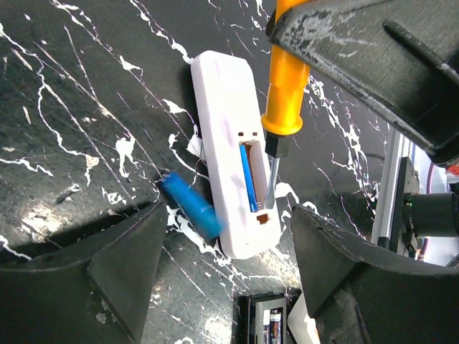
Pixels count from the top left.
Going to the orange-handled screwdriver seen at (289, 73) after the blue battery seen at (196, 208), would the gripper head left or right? Right.
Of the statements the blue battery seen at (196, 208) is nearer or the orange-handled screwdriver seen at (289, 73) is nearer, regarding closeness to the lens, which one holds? The orange-handled screwdriver is nearer.
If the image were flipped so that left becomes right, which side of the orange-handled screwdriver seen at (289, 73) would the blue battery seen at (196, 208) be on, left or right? Right.
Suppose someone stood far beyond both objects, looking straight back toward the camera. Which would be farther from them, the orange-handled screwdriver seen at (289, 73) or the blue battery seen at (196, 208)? The orange-handled screwdriver.
